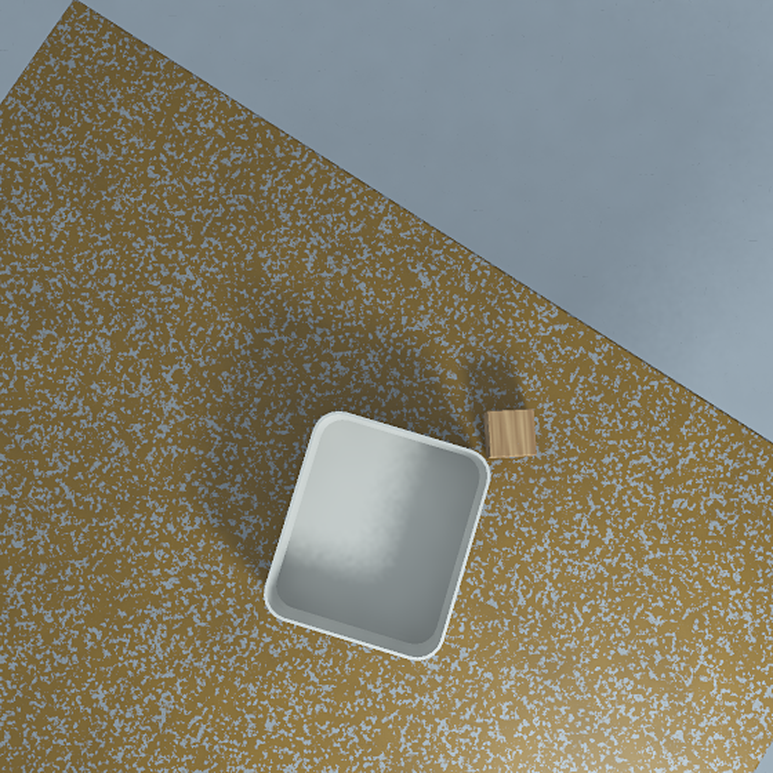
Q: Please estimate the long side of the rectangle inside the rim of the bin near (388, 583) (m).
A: 0.144
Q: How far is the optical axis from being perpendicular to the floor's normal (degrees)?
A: 85
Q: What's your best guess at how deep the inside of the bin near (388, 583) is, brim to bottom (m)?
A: 0.064
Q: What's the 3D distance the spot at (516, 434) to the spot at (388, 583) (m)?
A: 0.146
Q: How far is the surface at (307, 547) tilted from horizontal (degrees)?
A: 0
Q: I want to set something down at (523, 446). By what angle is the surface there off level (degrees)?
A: 0
